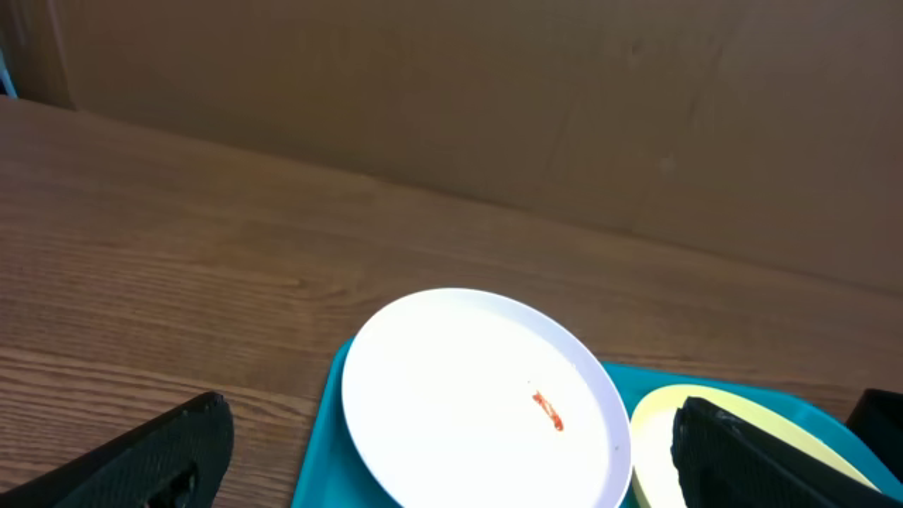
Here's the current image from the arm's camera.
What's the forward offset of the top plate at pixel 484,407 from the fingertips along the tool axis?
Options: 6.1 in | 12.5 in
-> 6.1 in
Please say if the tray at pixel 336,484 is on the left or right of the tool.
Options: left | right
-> left
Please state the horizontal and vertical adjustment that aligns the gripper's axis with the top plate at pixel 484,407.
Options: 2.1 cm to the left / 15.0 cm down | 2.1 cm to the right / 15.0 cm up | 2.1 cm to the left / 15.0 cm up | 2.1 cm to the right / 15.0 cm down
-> 2.1 cm to the right / 15.0 cm down
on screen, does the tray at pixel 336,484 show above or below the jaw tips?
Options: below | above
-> below
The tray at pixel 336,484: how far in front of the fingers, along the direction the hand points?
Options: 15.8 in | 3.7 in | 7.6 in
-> 3.7 in
